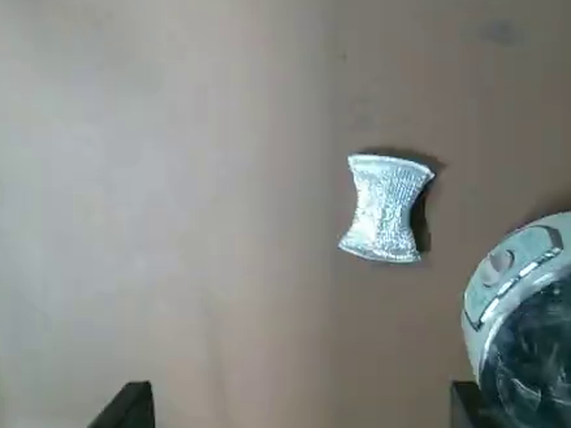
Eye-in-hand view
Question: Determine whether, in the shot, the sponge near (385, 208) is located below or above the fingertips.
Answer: The sponge near (385, 208) appears above the fingertips in the shot.

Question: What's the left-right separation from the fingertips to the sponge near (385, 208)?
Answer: Probably 6.3cm to the right.

